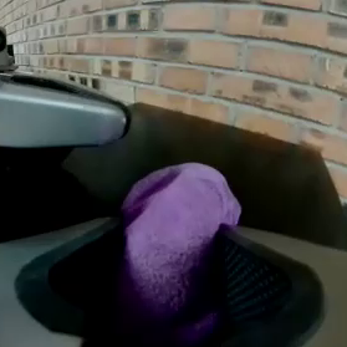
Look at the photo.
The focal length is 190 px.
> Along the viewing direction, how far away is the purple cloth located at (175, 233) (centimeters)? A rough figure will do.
9 cm
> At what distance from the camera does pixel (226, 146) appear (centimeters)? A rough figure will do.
28 cm
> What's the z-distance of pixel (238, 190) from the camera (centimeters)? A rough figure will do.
20 cm
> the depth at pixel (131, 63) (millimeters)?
393 mm
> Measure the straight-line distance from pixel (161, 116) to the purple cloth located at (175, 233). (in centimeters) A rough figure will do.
30 cm
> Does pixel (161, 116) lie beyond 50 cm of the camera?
no
